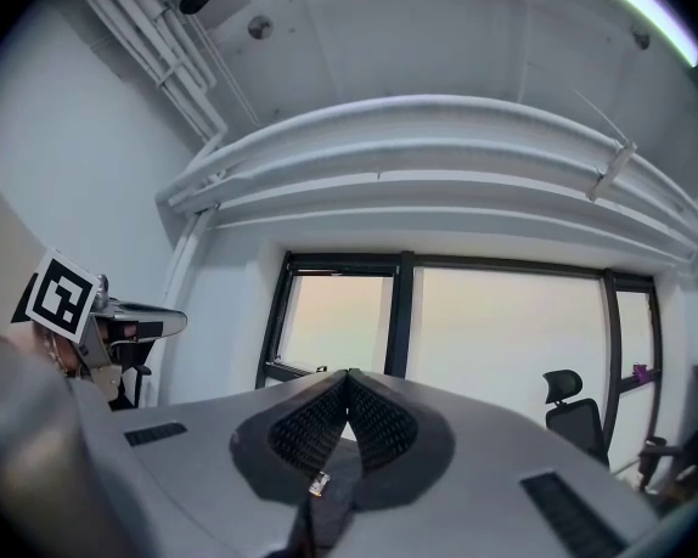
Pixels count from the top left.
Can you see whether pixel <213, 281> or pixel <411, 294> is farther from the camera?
Pixel <213, 281>

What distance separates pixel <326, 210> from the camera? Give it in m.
1.097 m

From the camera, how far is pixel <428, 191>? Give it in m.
0.890 m

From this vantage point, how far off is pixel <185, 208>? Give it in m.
1.198 m

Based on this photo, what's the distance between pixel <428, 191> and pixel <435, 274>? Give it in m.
0.504 m

